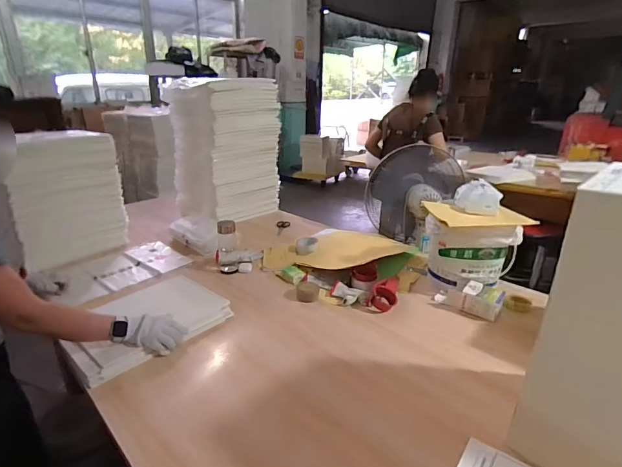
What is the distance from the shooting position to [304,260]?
1.39 m

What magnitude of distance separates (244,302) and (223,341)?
0.686 feet

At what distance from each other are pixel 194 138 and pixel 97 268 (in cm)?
67.6

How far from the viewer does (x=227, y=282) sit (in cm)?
126.9

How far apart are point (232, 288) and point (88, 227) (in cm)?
60.1

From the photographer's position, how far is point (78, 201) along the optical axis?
4.128 ft

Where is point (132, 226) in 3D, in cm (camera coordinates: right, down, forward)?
(-80.6, -3.1, 159.4)

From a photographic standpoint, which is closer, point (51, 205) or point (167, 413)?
point (167, 413)

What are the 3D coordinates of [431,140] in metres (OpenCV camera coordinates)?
(0.747, -0.579, 2.368)

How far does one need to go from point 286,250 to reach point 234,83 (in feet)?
2.43

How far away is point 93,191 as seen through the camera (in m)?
1.30

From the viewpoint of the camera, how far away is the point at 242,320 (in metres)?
1.05

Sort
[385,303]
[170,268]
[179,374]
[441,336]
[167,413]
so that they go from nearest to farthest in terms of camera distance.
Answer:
[167,413] → [179,374] → [441,336] → [385,303] → [170,268]

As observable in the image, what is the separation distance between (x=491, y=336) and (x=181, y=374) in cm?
78.3

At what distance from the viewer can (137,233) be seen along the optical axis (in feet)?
5.17

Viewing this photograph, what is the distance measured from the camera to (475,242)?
45.21 inches

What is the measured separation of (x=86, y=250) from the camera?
4.223 feet

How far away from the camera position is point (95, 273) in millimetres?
1314

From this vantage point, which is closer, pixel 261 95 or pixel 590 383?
pixel 590 383

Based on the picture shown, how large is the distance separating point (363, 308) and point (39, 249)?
1.06 metres

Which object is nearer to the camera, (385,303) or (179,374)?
(179,374)

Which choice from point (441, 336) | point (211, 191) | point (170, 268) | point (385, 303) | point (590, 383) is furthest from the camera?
point (211, 191)

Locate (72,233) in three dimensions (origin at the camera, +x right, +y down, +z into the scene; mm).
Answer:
(-856, -1, 1250)
